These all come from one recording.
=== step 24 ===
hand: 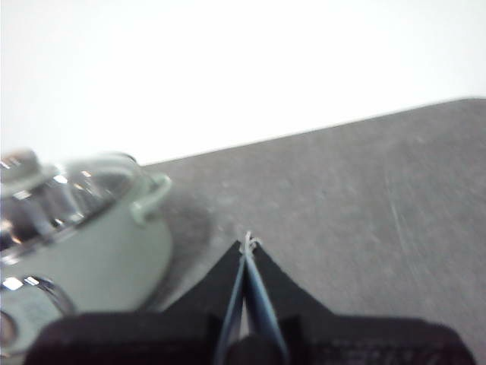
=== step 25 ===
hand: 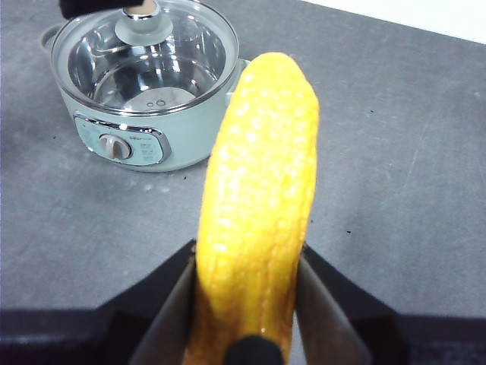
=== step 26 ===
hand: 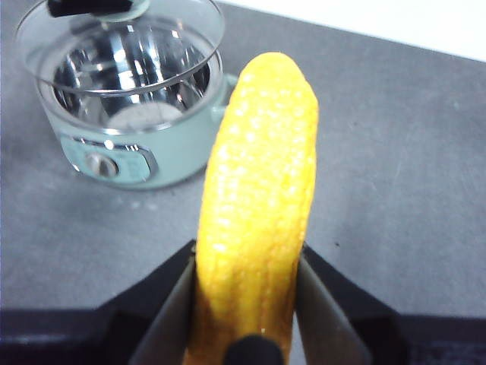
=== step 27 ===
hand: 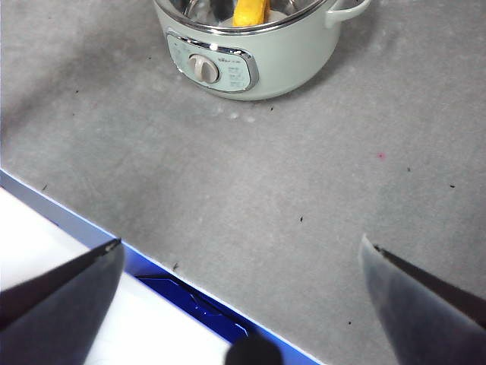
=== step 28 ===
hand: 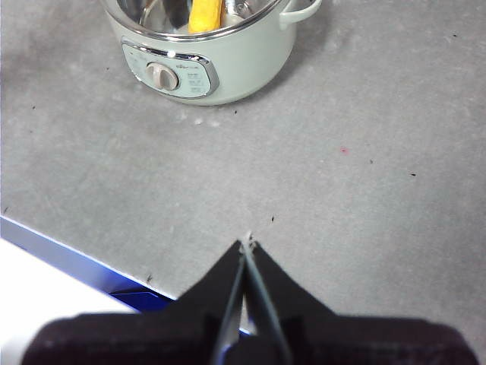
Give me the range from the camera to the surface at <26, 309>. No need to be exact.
40 centimetres
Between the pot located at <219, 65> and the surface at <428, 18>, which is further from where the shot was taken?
the surface at <428, 18>
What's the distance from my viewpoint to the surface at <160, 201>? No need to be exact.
44 centimetres
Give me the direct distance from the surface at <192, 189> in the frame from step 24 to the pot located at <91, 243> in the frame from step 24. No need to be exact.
33 centimetres
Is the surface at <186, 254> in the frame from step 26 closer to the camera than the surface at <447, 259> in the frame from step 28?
yes
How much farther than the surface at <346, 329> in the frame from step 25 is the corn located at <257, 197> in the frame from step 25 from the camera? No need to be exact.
2 centimetres
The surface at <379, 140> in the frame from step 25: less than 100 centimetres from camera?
yes
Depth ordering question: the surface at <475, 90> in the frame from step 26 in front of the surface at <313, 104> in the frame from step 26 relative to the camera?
no
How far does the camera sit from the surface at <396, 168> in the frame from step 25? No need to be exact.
55 centimetres
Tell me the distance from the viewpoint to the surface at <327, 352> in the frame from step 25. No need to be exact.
9 centimetres
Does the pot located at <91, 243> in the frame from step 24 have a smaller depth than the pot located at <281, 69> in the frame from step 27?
yes
